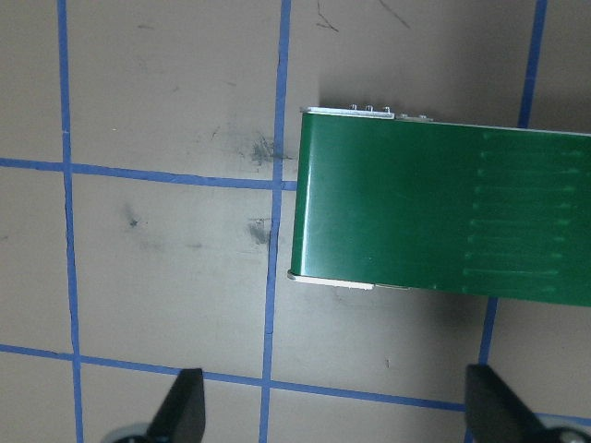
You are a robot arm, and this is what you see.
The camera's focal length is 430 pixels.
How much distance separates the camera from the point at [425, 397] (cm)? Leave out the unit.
49.1
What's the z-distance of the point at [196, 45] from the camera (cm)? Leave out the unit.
44.5
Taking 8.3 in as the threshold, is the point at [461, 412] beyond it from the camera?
Yep
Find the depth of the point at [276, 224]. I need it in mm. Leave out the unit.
472
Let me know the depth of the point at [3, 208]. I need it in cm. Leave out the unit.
50.5
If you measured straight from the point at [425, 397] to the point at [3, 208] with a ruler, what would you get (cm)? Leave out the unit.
54.3
